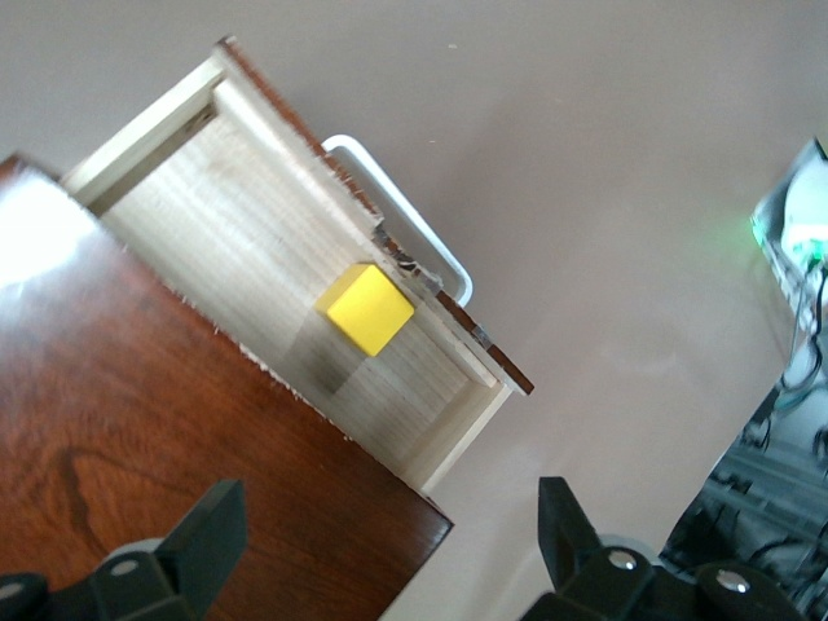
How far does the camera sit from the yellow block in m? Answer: 0.366 meters
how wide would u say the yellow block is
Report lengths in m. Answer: 0.061 meters
